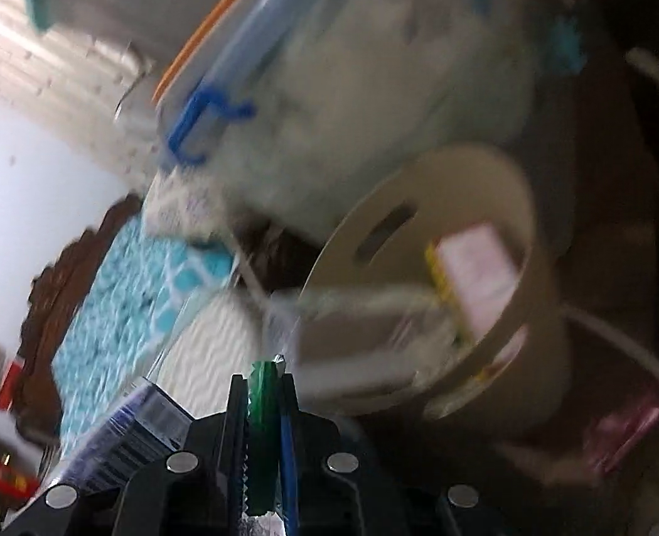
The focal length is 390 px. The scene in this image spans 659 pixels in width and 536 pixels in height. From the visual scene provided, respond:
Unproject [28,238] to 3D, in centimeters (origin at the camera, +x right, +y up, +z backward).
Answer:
(-189.8, 23.2, -191.7)

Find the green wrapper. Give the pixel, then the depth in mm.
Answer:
(262, 435), 96 mm

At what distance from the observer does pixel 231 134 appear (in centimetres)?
38.1

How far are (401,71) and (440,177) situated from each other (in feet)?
0.310

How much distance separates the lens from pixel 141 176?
7.387 feet

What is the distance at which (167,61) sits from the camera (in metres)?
0.408

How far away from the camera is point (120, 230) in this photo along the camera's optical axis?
86.51 inches

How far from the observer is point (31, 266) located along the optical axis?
191.1 centimetres

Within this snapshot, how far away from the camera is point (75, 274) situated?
2.034 metres

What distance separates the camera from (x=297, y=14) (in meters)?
0.226

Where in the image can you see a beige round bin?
(437, 296)

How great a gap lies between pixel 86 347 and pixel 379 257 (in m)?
1.939

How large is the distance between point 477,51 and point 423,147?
98mm

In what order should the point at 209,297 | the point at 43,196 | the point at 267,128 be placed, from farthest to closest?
the point at 43,196 > the point at 209,297 > the point at 267,128

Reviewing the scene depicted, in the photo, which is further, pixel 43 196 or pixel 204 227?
pixel 43 196

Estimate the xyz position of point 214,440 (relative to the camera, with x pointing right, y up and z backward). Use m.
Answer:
(-0.027, -0.041, -0.083)

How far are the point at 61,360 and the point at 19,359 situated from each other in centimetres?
37.7

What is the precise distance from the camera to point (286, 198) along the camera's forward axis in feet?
1.563

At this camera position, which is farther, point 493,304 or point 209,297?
point 209,297
